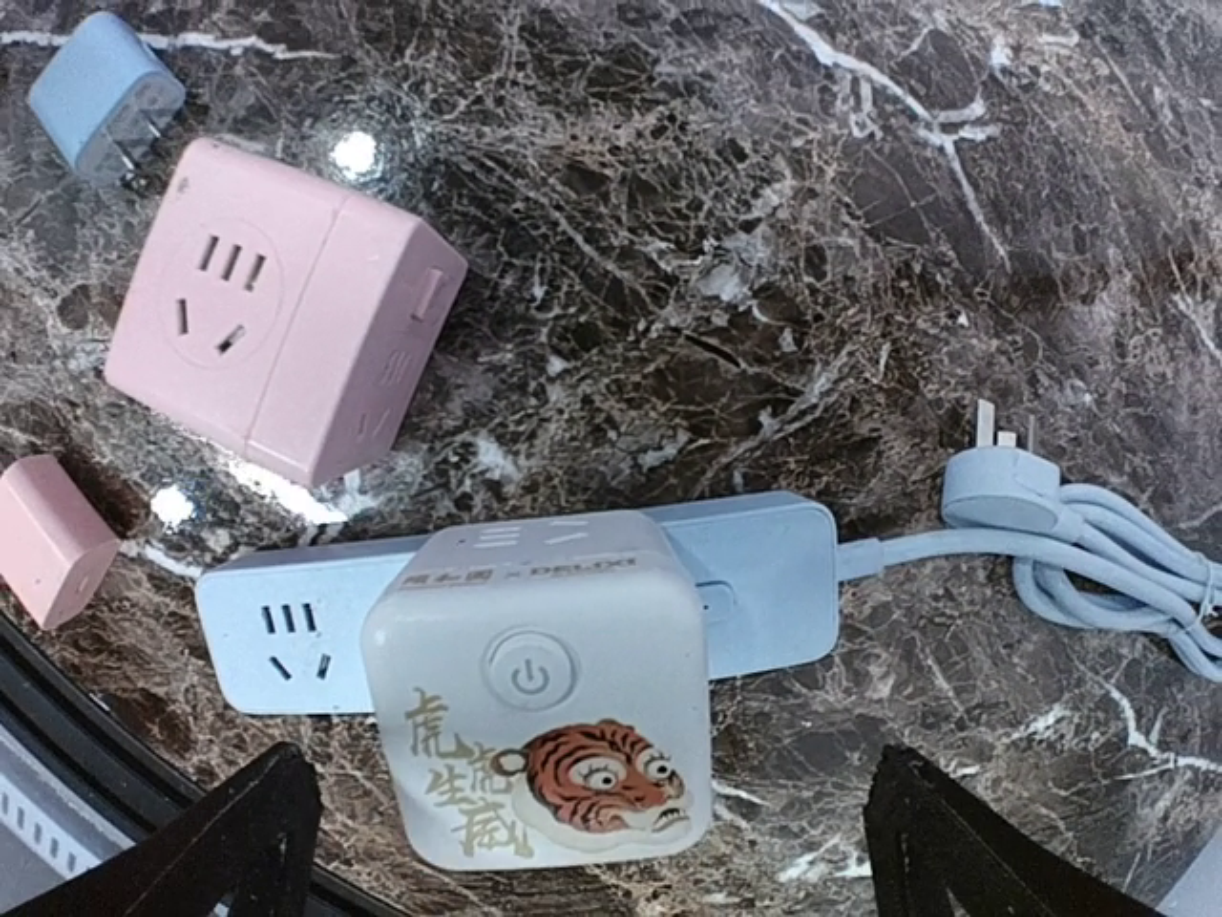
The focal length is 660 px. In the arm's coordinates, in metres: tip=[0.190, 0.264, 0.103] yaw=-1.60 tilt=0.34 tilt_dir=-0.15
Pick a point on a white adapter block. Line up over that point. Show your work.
White adapter block: pixel (545, 734)
Going straight down, the gripper lands at: (594, 769)
Error right in the picture ≈ -0.008 m
Error up in the picture ≈ 0.007 m
Picture right, in the arm's axes = (cos(yaw), sin(yaw)) = (cos(-1.60), sin(-1.60)) = (-0.029, -1.000)
Picture up, in the arm's axes = (-sin(yaw), cos(yaw)) = (1.000, -0.029)
Move = error right * picture right + error up * picture up = -0.008 * (-0.029, -1.000) + 0.007 * (1.000, -0.029) = (0.007, 0.008) m
Goal = tip + move = (0.190, 0.264) + (0.007, 0.008) = (0.197, 0.272) m
Distance to move = sqrt(0.007^2 + 0.008^2) = 0.011 m
Lined up to begin with (within 0.02 m)? 0.011 < 0.02, so yes
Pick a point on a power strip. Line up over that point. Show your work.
Power strip: pixel (281, 612)
Going straight down, the gripper lands at: (594, 769)
Error right in the picture ≈ -0.081 m
Error up in the picture ≈ 0.005 m
Picture right, in the arm's axes = (cos(yaw), sin(yaw)) = (cos(-1.60), sin(-1.60)) = (-0.029, -1.000)
Picture up, in the arm's axes = (-sin(yaw), cos(yaw)) = (1.000, -0.029)
Move = error right * picture right + error up * picture up = -0.081 * (-0.029, -1.000) + 0.005 * (1.000, -0.029) = (0.007, 0.081) m
Goal = tip + move = (0.190, 0.264) + (0.007, 0.081) = (0.197, 0.345) m
Distance to move = sqrt(0.007^2 + 0.081^2) = 0.081 m
Lined up to begin with (within 0.02 m)? 0.081 >= 0.02, so no
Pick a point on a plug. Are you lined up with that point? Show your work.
Plug: pixel (104, 96)
Going straight down, the gripper lands at: (594, 769)
Error right in the picture ≈ -0.144 m
Error up in the picture ≈ 0.155 m
Picture right, in the arm's axes = (cos(yaw), sin(yaw)) = (cos(-1.60), sin(-1.60)) = (-0.029, -1.000)
Picture up, in the arm's axes = (-sin(yaw), cos(yaw)) = (1.000, -0.029)
Move = error right * picture right + error up * picture up = -0.144 * (-0.029, -1.000) + 0.155 * (1.000, -0.029) = (0.159, 0.140) m
Goal = tip + move = (0.190, 0.264) + (0.159, 0.140) = (0.349, 0.404) m
Distance to move = sqrt(0.159^2 + 0.140^2) = 0.212 m
Lined up (within 0.02 m)? 0.212 >= 0.02, so no
